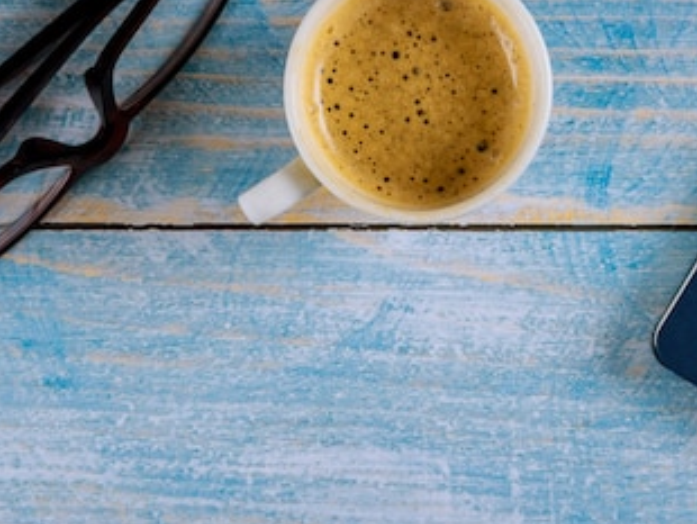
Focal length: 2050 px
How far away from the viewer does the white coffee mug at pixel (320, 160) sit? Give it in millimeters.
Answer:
Depth: 509 millimeters.
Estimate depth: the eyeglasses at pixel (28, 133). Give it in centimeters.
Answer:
Estimated at 54.7 centimeters.
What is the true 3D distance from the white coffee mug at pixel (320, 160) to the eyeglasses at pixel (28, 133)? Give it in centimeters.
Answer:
approx 8.9 centimeters
